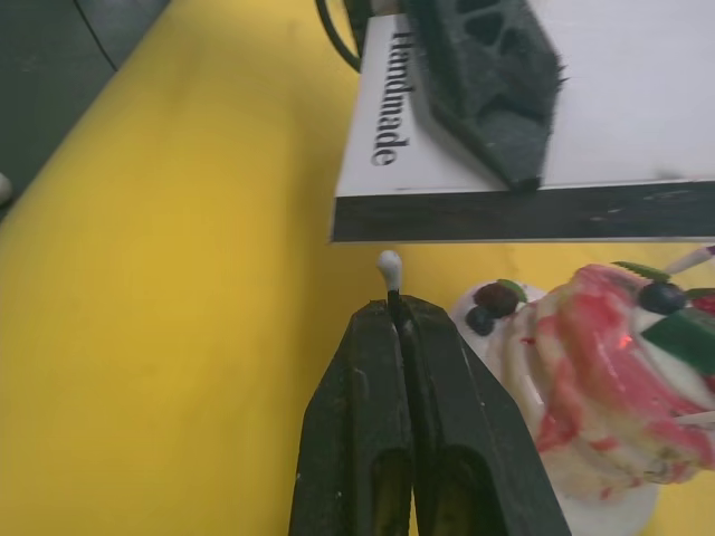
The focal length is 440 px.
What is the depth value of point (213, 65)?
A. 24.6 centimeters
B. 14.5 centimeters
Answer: A. 24.6 centimeters
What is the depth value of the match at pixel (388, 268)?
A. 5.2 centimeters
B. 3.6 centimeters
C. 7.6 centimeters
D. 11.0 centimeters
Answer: D. 11.0 centimeters
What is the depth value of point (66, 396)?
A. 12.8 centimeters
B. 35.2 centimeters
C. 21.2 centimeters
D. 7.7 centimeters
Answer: A. 12.8 centimeters
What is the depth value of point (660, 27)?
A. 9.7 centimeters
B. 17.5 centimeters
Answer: A. 9.7 centimeters
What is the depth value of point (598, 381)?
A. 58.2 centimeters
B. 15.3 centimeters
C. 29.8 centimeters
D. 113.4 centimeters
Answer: B. 15.3 centimeters
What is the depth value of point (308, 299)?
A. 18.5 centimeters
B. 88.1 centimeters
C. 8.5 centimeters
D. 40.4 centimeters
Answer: A. 18.5 centimeters
